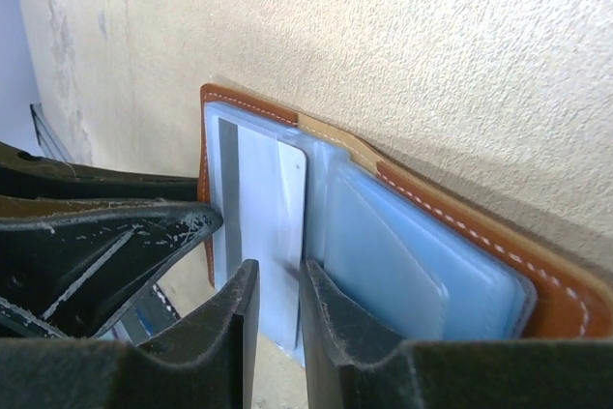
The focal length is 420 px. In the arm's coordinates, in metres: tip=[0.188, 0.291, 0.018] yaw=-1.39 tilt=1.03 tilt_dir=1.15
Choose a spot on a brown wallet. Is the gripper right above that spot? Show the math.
Brown wallet: at (576, 312)
Where the gripper would land: (290, 262)
Gap right in the picture ≈ 0.087 m
Gap up in the picture ≈ 0.025 m (as if seen from straight overhead; perspective puts the point's pixel below the landing spot)
Picture right, in the arm's axes = (cos(yaw), sin(yaw)) = (cos(-1.39), sin(-1.39)) = (0.180, -0.984)
Picture up, in the arm's axes = (-sin(yaw), cos(yaw)) = (0.984, 0.180)
Move = gap right · picture right + gap up · picture up = 0.087 · (0.180, -0.984) + 0.025 · (0.984, 0.180) = (0.040, -0.081) m
Target = tip + move = (0.188, 0.291) + (0.040, -0.081) = (0.228, 0.210) m
Distance to move = √(0.040² + (-0.081)²) = 0.090 m
Lined up (within 0.02 m)? 0.090 ≥ 0.02, so no
